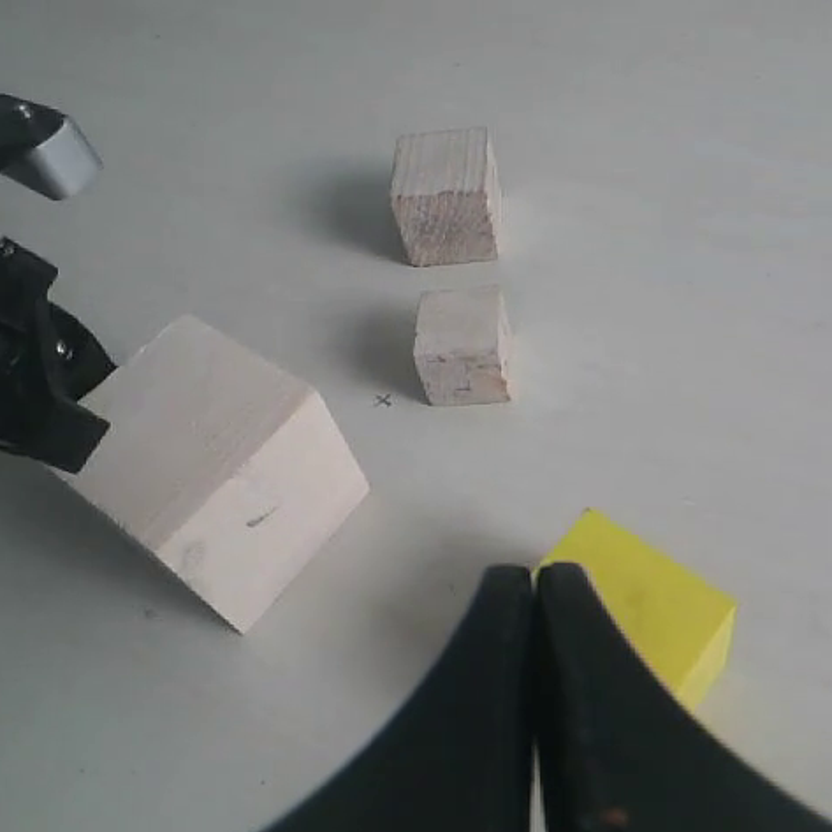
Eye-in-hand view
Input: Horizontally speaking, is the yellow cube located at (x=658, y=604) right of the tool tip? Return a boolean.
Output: True
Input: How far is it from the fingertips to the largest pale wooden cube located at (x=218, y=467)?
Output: Something like 222 millimeters.
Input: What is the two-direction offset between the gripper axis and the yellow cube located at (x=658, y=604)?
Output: To center the yellow cube located at (x=658, y=604) on the tool axis, the gripper moves 44 millimeters right and 90 millimeters down.
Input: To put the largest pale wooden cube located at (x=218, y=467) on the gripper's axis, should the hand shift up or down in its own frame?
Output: In gripper coordinates, pointing straight at the largest pale wooden cube located at (x=218, y=467) requires the gripper to move down.
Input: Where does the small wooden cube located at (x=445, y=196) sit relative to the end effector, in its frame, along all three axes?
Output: It's 36 millimeters left, 13 millimeters up and 335 millimeters forward.
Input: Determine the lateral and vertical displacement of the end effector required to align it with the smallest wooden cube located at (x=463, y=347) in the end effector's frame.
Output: Aligning the claw with the smallest wooden cube located at (x=463, y=347) in the tool frame takes 25 millimeters left and 44 millimeters down.
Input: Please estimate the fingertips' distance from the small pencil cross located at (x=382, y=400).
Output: I estimate 312 millimeters.
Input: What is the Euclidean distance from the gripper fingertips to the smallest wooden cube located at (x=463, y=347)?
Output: It measures 273 millimeters.
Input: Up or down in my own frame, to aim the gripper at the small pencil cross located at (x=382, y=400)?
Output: To aim directly at the small pencil cross located at (x=382, y=400), the end effector must shift, in its own frame, down.
